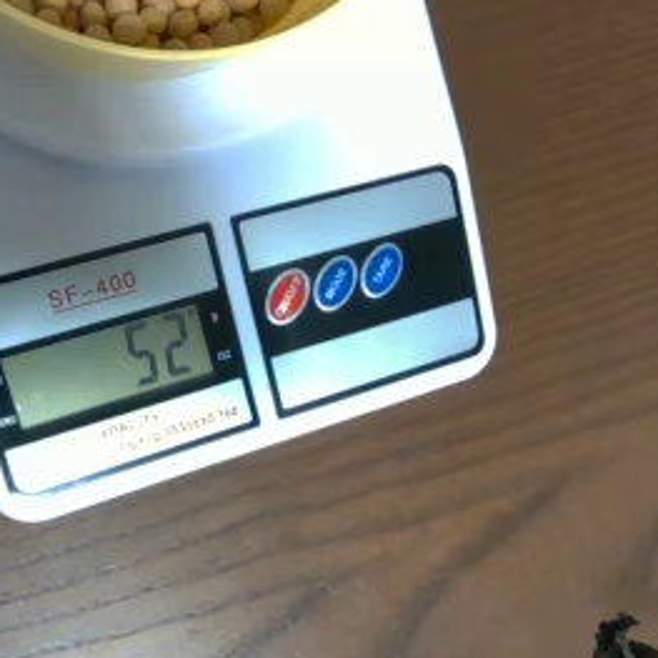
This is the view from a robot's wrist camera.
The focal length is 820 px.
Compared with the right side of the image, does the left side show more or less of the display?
more
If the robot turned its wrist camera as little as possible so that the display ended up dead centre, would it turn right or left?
left
